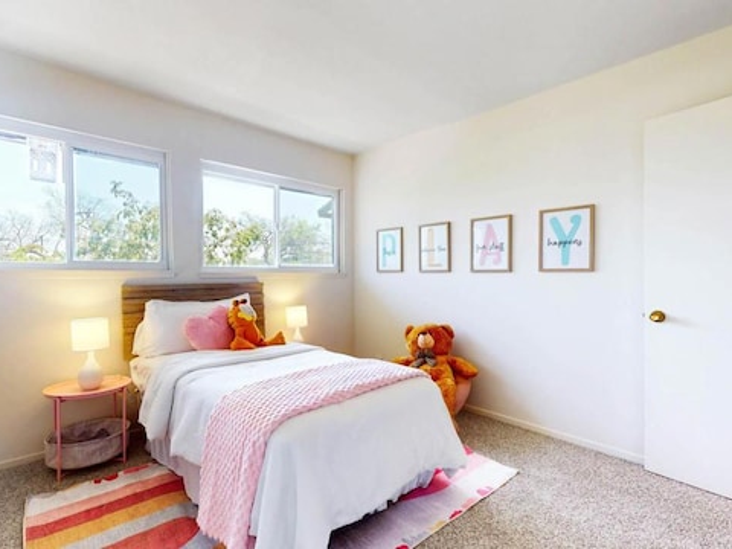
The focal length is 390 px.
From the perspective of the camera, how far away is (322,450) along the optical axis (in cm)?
152

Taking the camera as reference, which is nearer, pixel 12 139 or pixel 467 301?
pixel 12 139

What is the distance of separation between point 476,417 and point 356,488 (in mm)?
1859

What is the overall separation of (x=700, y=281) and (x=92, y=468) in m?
3.60

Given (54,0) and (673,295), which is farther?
(673,295)

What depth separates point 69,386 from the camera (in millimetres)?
2312

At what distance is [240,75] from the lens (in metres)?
2.54

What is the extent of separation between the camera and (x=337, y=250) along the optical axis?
420 cm

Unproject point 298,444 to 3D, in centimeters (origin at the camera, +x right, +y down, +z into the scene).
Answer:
(-26, 64, 146)

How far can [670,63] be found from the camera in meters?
2.29

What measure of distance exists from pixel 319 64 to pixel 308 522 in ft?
7.99

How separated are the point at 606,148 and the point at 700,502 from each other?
2044 mm

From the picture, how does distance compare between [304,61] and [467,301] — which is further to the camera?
[467,301]

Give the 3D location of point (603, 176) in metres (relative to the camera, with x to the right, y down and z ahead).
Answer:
(1.54, -0.64, 2.55)

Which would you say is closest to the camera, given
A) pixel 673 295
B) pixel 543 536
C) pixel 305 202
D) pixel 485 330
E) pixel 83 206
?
pixel 543 536

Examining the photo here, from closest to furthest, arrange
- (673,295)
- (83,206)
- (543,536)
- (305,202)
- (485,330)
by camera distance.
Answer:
(543,536) → (673,295) → (83,206) → (485,330) → (305,202)

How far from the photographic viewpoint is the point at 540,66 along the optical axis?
8.06 ft

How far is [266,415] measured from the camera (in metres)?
1.54

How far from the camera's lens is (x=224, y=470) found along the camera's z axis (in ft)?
5.14

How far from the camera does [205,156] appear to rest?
312 cm

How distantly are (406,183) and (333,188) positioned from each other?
82 centimetres

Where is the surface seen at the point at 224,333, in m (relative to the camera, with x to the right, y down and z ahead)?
(-1.01, 0.42, 2.74)

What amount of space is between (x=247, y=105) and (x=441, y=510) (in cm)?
300
